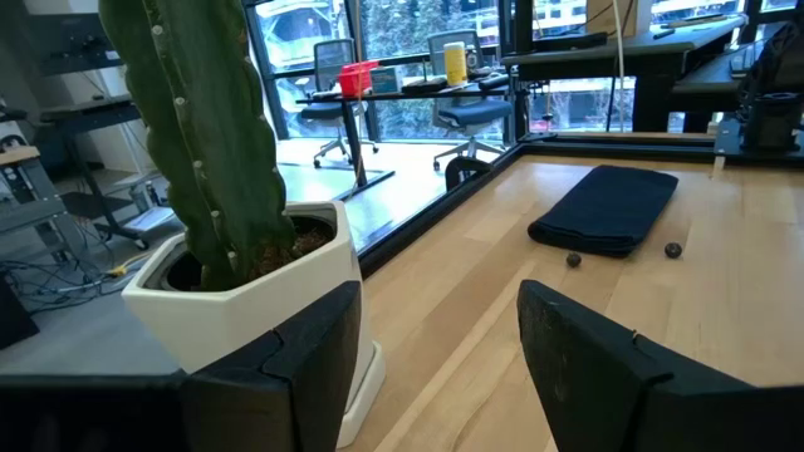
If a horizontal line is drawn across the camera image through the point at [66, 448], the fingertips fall above it.
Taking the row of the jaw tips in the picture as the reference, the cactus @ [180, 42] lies above it.
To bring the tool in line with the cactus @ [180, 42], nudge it left.
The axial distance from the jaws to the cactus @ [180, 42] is 11.6 cm.
